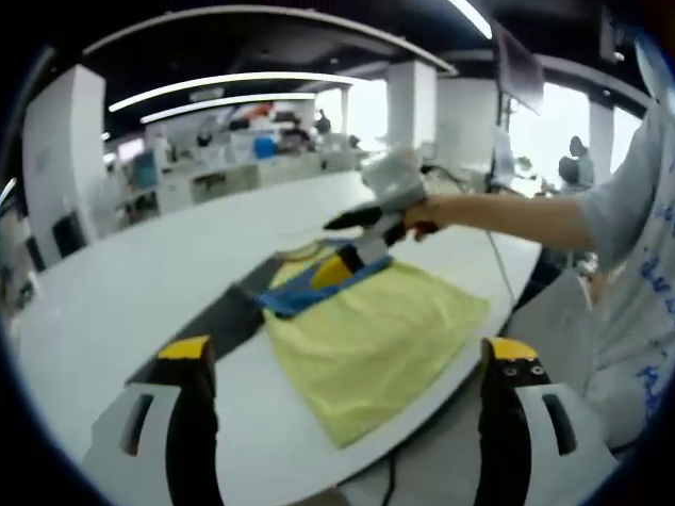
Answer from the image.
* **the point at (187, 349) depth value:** 7.8 centimeters.
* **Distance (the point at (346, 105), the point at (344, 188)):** 561.1 centimeters.
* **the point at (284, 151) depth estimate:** 249.0 centimeters.
